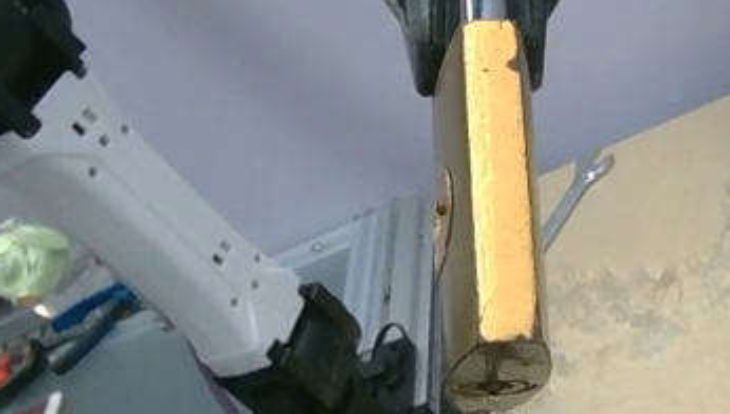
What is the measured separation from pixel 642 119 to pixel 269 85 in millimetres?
335

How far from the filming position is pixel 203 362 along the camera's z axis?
0.581 m

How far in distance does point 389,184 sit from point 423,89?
72.8 centimetres

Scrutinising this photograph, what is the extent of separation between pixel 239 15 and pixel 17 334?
24.78 inches

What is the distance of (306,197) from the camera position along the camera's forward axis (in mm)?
915

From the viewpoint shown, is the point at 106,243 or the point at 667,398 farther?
the point at 667,398

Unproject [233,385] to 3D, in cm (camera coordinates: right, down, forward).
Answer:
(-7.9, 11.1, 58.7)

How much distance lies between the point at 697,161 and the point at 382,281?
29.2cm

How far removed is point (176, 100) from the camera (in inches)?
33.90

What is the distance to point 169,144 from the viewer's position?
2.925ft

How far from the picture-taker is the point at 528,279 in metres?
0.134

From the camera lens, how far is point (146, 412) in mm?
881

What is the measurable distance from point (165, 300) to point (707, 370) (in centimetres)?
33.6

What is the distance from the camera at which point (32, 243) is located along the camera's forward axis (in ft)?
3.478

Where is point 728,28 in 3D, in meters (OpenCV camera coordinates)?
(0.308, -0.152, 0.742)

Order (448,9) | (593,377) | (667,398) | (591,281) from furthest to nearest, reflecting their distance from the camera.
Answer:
(591,281), (593,377), (667,398), (448,9)

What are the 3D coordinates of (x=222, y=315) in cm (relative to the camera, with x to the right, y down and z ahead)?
(-8.1, 6.4, 55.5)

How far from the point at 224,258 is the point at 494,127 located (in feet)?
1.399

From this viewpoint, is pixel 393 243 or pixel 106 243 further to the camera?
pixel 393 243

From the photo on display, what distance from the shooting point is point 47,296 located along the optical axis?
1092mm

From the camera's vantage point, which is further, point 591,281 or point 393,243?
point 393,243

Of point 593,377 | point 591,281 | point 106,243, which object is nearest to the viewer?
point 106,243

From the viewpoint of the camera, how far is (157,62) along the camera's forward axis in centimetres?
83.7
